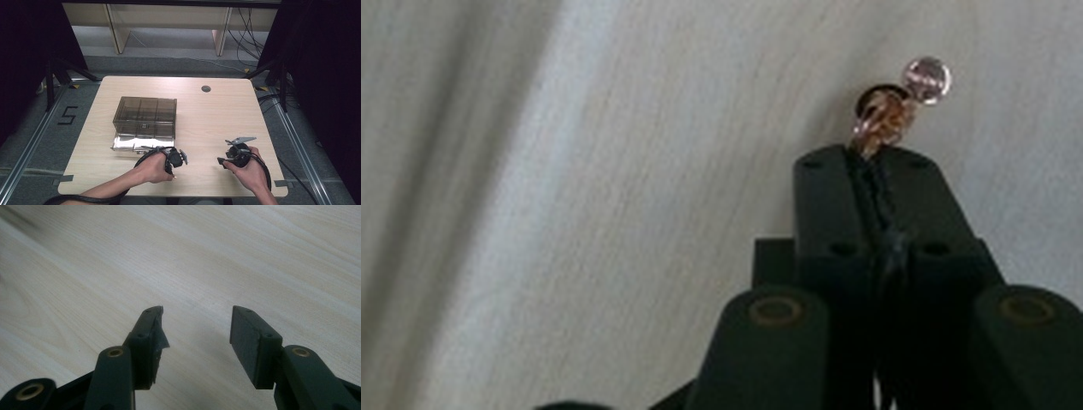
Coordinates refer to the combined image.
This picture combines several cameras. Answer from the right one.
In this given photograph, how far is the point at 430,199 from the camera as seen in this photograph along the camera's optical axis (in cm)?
11.9

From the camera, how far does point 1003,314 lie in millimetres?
69

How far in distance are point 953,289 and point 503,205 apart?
7.6 centimetres

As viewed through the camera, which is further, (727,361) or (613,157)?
(613,157)

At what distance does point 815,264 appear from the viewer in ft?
0.256

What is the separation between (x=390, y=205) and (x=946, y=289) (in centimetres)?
9.2

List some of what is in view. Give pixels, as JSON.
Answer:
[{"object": "clear bead", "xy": [928, 82]}]

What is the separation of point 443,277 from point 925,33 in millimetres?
91

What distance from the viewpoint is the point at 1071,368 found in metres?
0.060

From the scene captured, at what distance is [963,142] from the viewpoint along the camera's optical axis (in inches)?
4.29

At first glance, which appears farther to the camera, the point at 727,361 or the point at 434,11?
the point at 434,11

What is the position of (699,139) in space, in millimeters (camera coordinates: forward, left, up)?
(112, 3, 11)

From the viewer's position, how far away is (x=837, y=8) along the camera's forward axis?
0.104 meters

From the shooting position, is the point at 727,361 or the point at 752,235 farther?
the point at 752,235

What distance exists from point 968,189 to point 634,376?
0.222 feet

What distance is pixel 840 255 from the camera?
0.078 metres

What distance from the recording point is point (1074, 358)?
6.1 centimetres

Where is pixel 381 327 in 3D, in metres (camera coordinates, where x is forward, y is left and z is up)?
(0.127, 0.058, -0.021)
